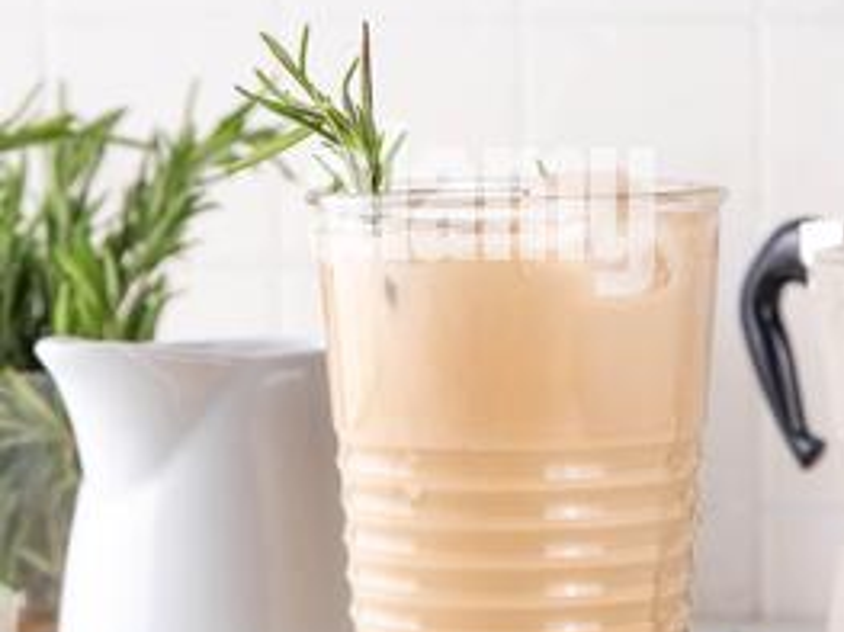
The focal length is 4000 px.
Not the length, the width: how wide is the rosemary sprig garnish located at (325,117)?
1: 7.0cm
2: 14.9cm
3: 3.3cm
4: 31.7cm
3

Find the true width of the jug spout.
2.9cm.

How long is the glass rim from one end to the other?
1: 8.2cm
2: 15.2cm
1

